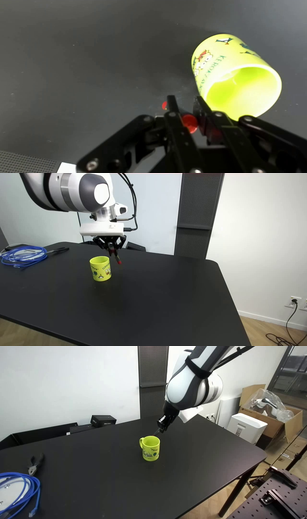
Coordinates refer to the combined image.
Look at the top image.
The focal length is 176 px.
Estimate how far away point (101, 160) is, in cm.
8.4
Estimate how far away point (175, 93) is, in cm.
33.1
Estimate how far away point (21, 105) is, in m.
0.352
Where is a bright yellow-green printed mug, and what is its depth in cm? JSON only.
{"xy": [221, 56], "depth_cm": 21.4}
